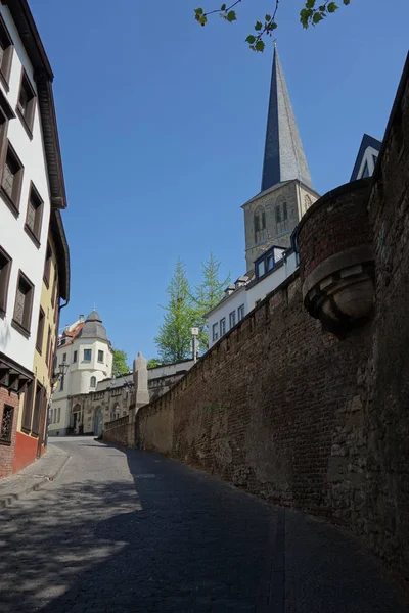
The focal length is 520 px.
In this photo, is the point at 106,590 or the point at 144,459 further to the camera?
the point at 144,459

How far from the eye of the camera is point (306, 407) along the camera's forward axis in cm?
930

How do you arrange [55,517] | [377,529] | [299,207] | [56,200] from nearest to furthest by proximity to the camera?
[377,529] < [55,517] < [56,200] < [299,207]

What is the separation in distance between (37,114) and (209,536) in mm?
14132

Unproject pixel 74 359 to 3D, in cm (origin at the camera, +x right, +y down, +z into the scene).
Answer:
(-1548, 625, 6131)

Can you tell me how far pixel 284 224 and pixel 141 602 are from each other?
209 ft

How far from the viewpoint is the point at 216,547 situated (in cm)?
680

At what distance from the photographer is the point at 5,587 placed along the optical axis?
502 cm

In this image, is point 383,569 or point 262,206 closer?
point 383,569

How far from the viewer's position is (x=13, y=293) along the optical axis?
1390cm

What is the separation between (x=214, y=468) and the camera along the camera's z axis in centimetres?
1565

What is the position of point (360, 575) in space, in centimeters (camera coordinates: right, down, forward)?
(160, 276, 530)

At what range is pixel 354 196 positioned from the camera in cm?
733

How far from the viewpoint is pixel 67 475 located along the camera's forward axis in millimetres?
15461

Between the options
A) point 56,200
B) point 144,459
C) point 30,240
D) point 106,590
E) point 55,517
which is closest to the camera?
point 106,590

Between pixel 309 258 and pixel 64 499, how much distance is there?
720 centimetres

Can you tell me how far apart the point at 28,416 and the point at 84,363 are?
44800mm

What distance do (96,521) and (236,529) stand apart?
2321 mm

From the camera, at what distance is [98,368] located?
60719 mm

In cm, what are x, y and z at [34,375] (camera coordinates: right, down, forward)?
(-522, 212, 1584)

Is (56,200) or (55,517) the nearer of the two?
(55,517)

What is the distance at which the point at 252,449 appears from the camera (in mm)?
12258

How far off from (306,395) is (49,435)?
5051cm
